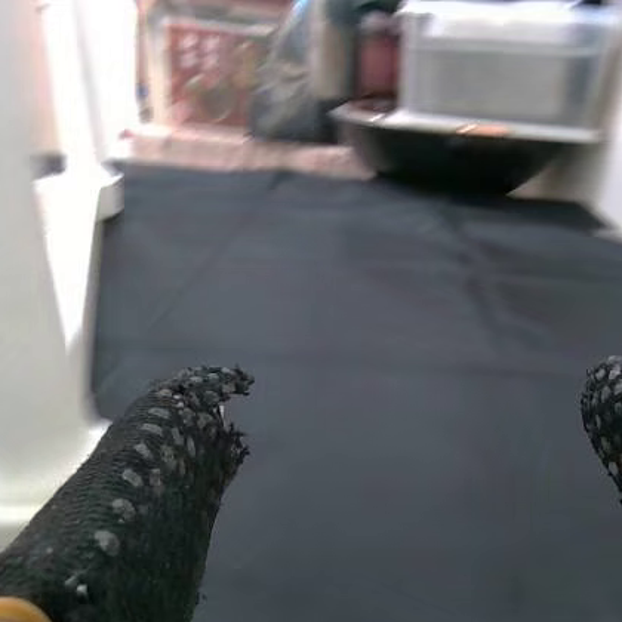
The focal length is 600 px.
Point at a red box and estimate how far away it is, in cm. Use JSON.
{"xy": [215, 55], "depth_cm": 103.8}
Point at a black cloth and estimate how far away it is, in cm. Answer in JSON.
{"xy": [422, 551], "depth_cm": 23.0}
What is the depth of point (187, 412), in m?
0.083
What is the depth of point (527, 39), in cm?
75.0
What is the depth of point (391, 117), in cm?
79.5
